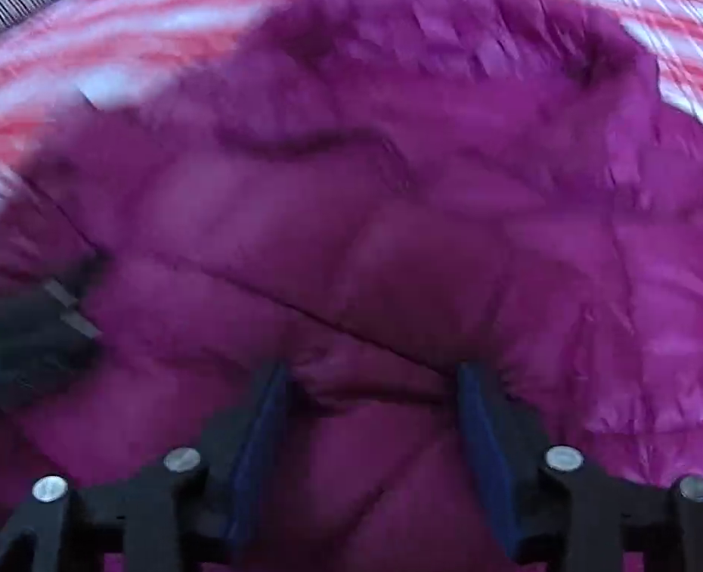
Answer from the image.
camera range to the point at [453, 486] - 105 millimeters
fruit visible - no
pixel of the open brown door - open brown door not visible
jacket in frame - yes
